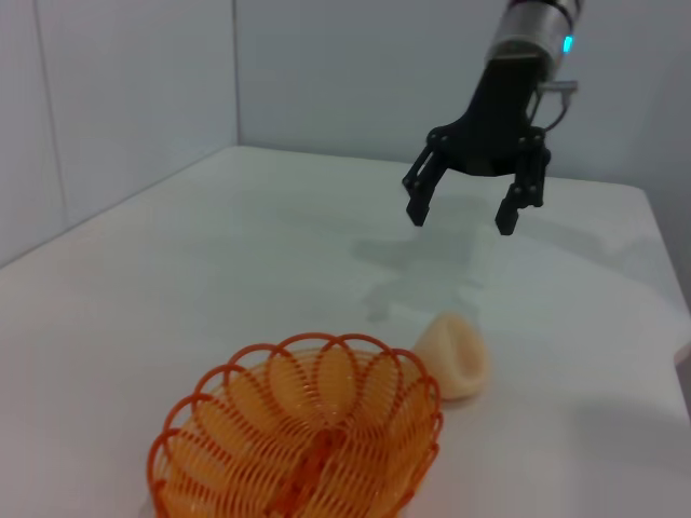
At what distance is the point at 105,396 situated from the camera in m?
0.422

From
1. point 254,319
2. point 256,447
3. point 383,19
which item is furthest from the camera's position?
point 383,19

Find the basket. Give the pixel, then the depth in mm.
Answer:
(298,431), 373 mm

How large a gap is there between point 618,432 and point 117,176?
0.539 meters

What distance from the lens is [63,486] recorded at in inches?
13.90

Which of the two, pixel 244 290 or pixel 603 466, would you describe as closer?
pixel 603 466

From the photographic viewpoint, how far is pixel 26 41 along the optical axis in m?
0.558

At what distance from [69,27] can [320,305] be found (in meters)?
0.345

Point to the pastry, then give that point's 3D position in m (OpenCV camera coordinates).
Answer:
[454,354], at (0.073, 0.059, 0.417)

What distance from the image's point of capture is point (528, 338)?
19.77 inches

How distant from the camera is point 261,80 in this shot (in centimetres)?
90.8

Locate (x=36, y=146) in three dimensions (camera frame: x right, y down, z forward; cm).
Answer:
(-26.7, -10.3, 58.7)

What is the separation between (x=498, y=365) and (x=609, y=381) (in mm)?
74

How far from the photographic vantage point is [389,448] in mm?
362

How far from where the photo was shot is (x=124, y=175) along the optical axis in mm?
714

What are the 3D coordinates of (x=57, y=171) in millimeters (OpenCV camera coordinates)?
(-261, -85, 617)

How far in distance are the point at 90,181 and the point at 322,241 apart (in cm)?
24.0

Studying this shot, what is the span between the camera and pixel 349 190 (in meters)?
0.792

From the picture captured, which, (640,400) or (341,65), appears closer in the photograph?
(640,400)
